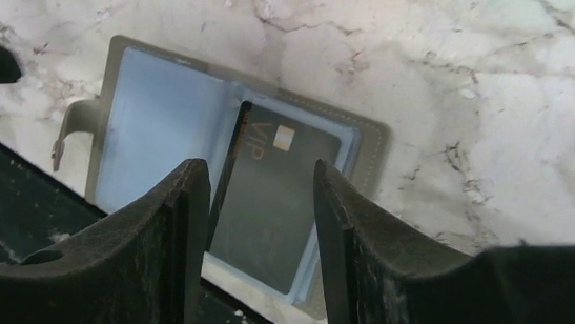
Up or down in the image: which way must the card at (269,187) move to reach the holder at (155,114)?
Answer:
Up.
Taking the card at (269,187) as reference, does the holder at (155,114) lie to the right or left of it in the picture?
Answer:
Left.
